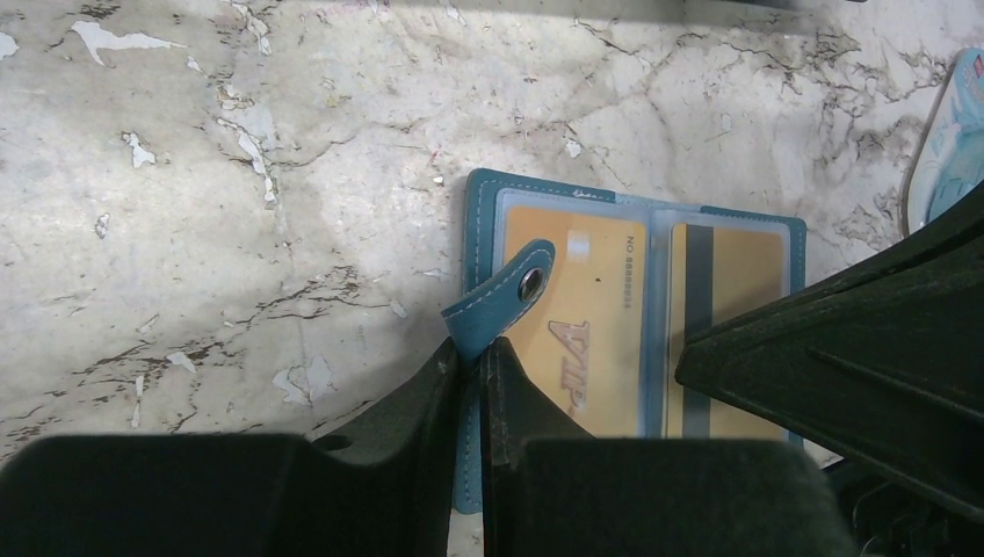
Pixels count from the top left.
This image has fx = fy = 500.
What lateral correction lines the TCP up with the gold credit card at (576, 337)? Right: 34 millimetres
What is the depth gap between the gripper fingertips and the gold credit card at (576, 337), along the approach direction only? 11 millimetres
